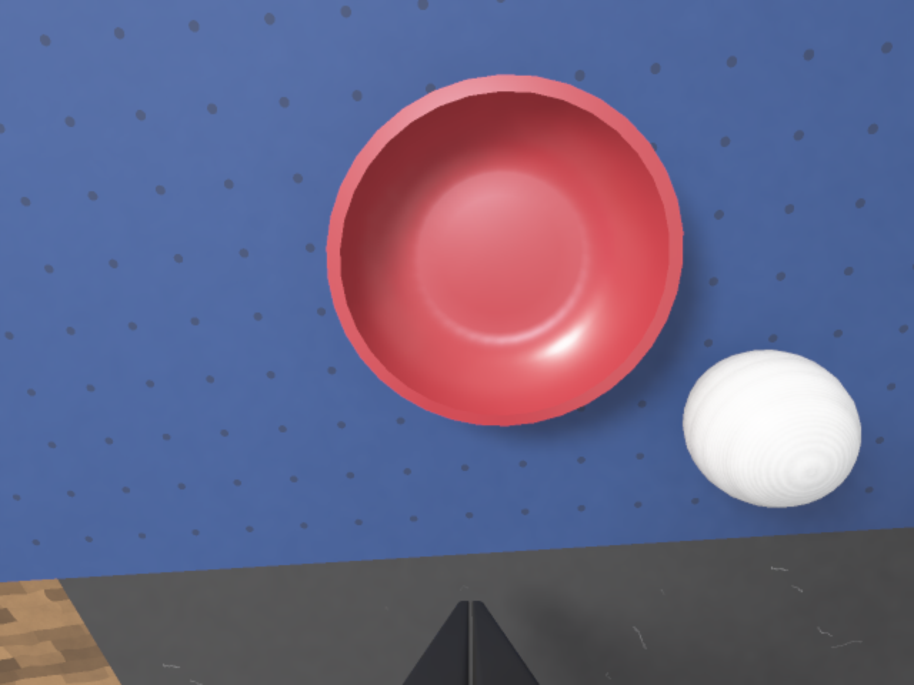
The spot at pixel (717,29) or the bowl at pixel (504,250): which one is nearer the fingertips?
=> bowl
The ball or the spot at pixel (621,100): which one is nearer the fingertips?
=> ball
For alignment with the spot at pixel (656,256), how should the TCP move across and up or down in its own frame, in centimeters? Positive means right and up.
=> [+4.2, +9.1]
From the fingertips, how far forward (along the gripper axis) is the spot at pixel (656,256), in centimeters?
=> 1.3
